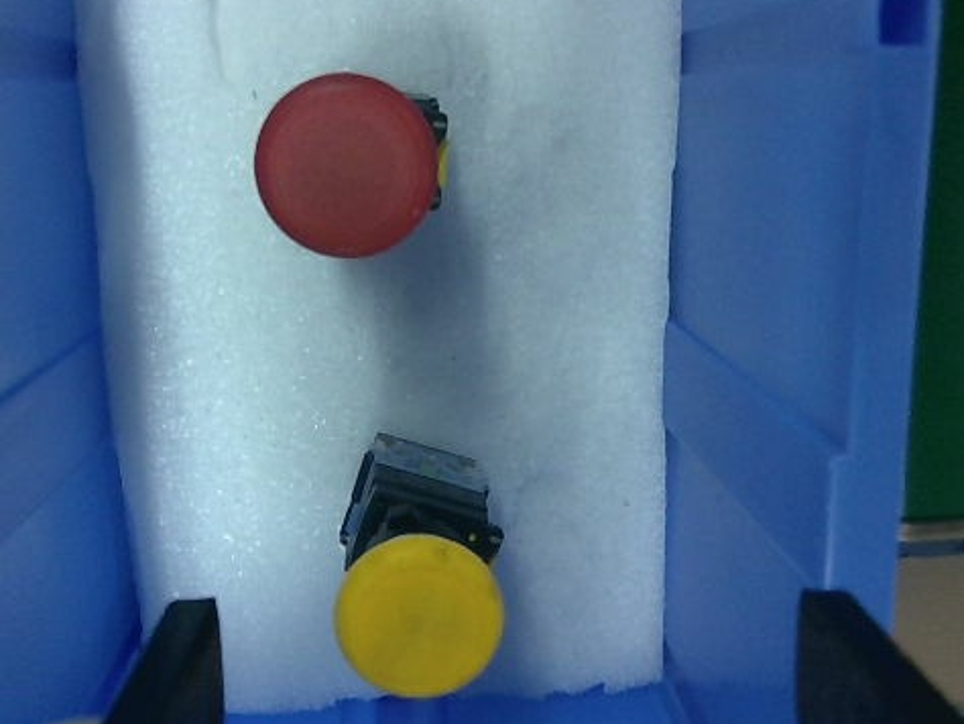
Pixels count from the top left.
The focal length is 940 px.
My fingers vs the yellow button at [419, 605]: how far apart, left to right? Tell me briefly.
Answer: 15 mm left.
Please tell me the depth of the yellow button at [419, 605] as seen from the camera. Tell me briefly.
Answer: The yellow button at [419, 605] sits about 210 mm away.
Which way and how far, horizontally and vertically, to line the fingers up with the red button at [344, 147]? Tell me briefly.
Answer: Move 30 mm left and 81 mm up to align with the red button at [344, 147].
